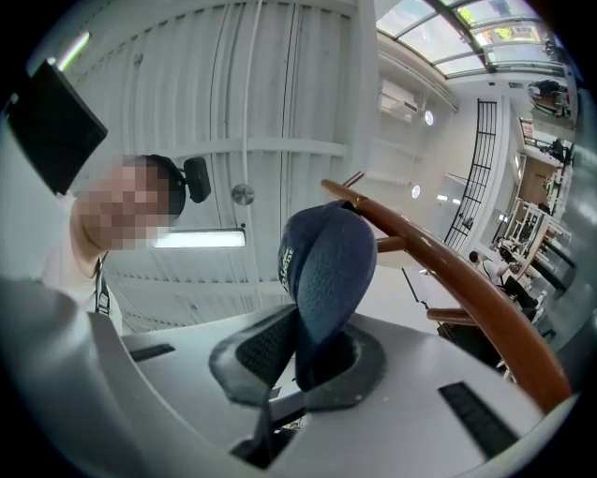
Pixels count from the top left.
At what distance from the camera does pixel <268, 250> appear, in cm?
I'd estimate 195.1 centimeters.
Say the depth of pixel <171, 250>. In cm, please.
I'd estimate 168.7 centimeters.
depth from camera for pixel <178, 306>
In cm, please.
234.5 centimeters, roughly.
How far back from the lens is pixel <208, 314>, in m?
Somewhere near 2.591 meters.
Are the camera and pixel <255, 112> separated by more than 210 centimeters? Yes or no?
No
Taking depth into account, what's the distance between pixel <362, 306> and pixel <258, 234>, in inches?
~62.9 inches
